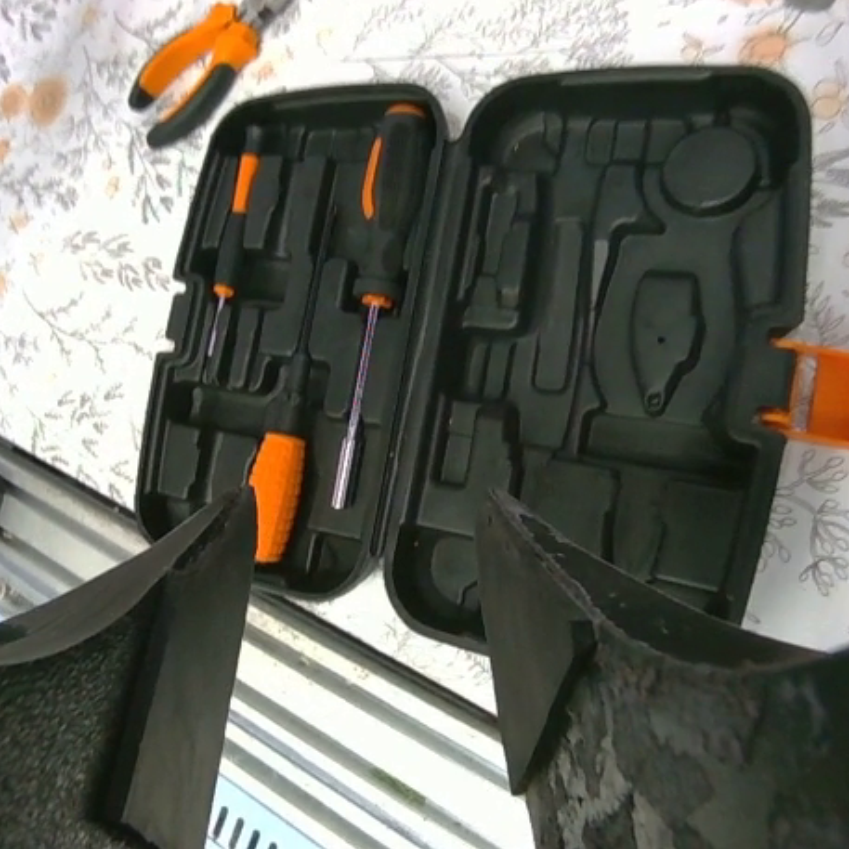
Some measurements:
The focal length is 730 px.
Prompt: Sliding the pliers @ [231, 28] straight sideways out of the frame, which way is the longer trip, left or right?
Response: right

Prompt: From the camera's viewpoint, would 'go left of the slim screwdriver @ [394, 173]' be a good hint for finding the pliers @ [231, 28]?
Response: yes

